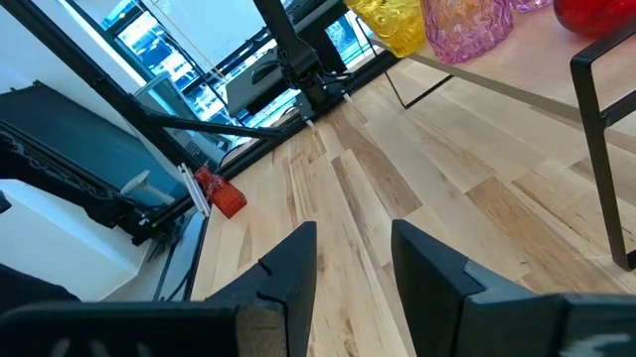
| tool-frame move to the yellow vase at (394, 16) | right: 6.2cm / up: 9.8cm / forward: 28.6cm |
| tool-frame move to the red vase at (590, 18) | right: 15.2cm / up: 7.9cm / forward: 12.3cm |
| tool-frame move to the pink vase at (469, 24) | right: 10.8cm / up: 8.3cm / forward: 19.7cm |
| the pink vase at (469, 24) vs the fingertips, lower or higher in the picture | higher |
